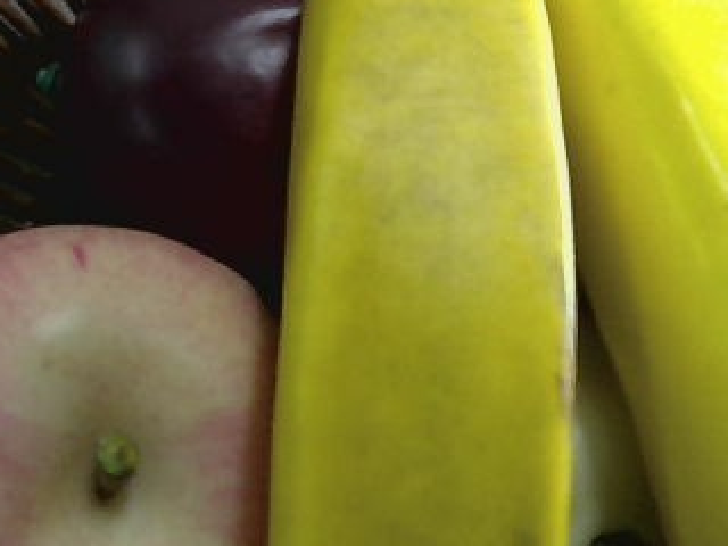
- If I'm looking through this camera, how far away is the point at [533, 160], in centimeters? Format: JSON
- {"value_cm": 14.1}
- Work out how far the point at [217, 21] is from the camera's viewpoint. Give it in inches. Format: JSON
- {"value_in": 7.2}
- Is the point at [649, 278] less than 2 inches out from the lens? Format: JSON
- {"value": false}
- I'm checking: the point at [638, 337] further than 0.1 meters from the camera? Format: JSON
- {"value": true}
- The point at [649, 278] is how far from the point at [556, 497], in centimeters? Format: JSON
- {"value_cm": 3.7}
